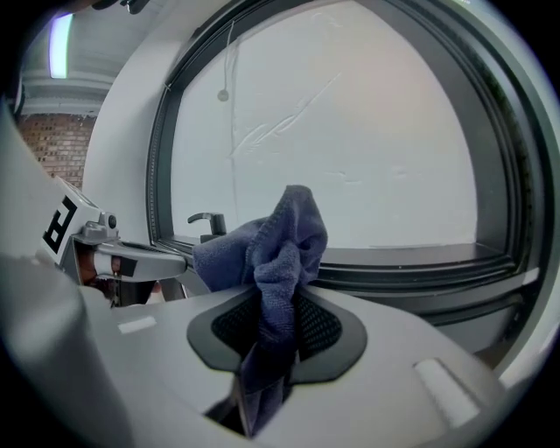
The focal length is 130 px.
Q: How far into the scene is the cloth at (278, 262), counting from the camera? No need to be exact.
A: I'd estimate 9 centimetres.
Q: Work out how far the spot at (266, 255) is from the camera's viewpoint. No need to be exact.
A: The spot at (266, 255) sits about 9 centimetres away.
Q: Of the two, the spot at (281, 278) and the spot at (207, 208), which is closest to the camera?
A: The spot at (281, 278) is in front.
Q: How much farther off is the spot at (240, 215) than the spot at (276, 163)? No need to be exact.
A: Estimated 5 centimetres.
